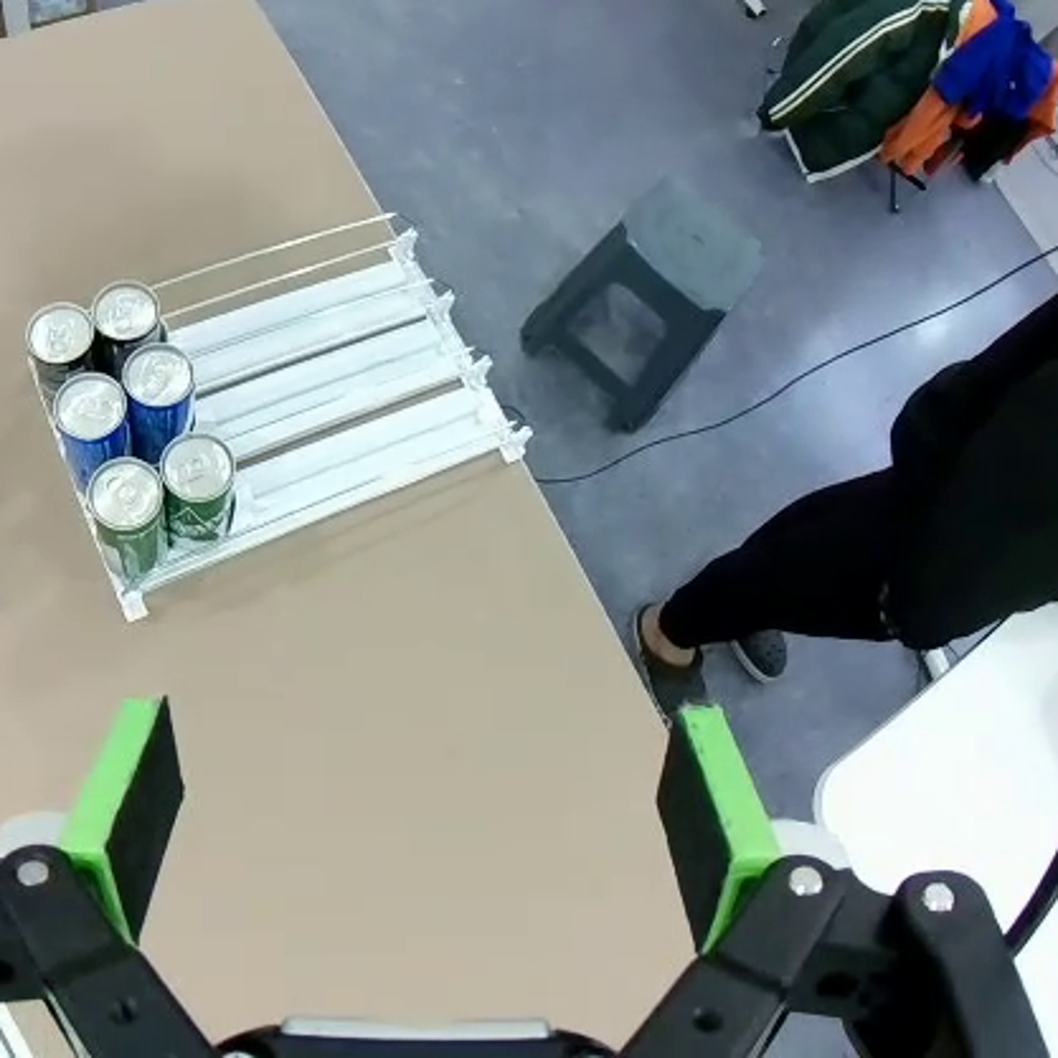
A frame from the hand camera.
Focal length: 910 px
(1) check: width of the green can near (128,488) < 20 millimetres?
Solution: no
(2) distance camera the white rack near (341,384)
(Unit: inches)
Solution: 32.1 inches
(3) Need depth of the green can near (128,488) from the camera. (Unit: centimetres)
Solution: 60.0 centimetres
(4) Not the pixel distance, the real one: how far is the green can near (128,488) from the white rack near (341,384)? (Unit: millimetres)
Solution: 267 millimetres
